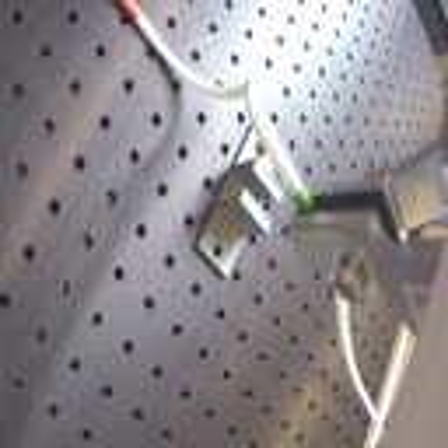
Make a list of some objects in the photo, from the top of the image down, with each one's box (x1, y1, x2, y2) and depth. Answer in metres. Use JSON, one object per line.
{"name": "white cable", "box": [136, 14, 252, 98], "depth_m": 0.221}
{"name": "silver metal bracket", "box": [196, 130, 284, 276], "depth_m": 0.250}
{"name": "white cable", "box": [364, 322, 416, 448], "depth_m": 0.400}

